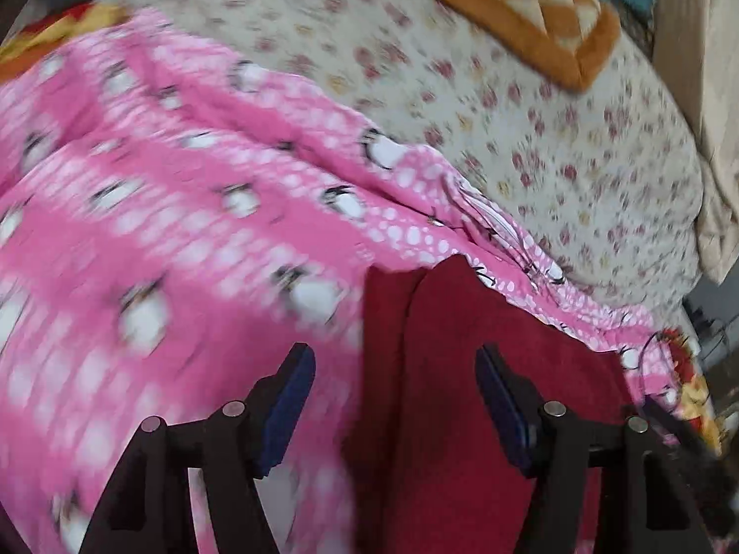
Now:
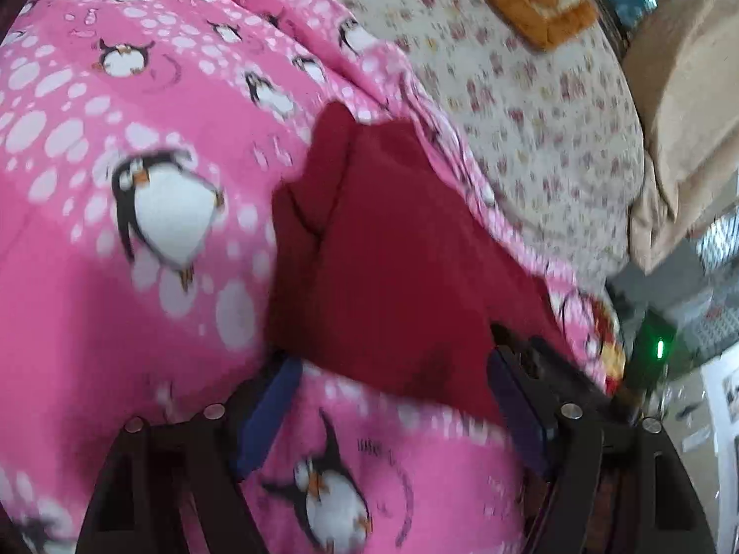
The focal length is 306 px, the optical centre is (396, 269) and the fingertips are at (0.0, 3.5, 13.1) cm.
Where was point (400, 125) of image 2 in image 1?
[454, 262]
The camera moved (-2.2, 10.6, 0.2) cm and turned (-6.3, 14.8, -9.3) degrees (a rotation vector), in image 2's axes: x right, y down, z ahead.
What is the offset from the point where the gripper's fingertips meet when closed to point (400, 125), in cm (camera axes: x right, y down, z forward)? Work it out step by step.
Match in image 1: (454, 262)
Lens distortion: too large to triangulate
Estimated depth ≈ 26.2 cm
Right of the camera ≈ 0.4 cm
Down from the camera ≈ -13.3 cm
Offset = (right, down, depth) - fingertips = (0.4, -13.3, 26.2) - (0.0, 3.5, 13.1) = (0.4, -16.8, 13.1) cm
Between the fingers? no
